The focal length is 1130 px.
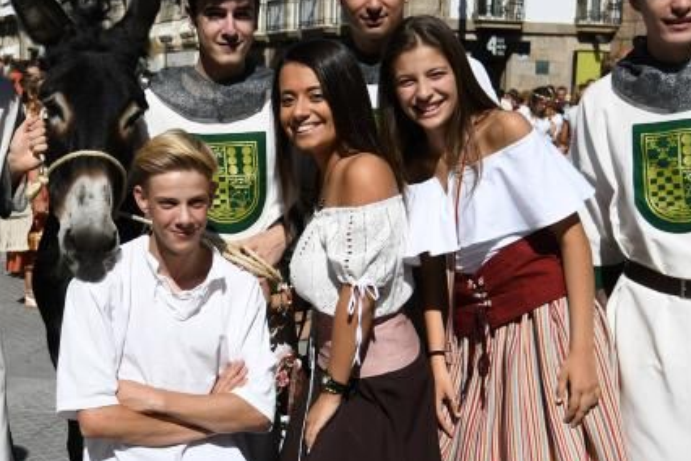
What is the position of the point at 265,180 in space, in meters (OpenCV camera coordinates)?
(-0.27, -0.16, 3.78)

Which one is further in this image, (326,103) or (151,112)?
(151,112)

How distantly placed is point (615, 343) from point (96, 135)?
1639 millimetres

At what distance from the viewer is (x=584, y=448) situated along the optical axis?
10.4ft

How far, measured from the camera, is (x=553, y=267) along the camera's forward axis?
3200 millimetres

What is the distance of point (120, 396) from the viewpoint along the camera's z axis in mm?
3238

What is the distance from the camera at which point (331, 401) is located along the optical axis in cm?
308

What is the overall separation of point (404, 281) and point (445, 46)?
0.64m

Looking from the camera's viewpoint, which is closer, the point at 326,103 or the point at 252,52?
the point at 326,103

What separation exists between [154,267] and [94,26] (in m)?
0.92

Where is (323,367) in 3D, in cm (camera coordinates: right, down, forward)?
(-6, 39, 320)

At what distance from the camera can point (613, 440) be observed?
320cm

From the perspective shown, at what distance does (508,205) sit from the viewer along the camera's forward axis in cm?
311

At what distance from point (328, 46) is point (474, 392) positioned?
1.07 meters

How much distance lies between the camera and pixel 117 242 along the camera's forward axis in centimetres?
325

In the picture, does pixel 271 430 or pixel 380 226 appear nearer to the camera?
pixel 380 226

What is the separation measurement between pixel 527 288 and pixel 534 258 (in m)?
0.08

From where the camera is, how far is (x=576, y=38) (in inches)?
1378

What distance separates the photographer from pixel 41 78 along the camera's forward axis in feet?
12.2

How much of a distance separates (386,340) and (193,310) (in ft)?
1.93

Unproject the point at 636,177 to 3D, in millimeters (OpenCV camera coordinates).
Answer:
(779, -138, 3181)
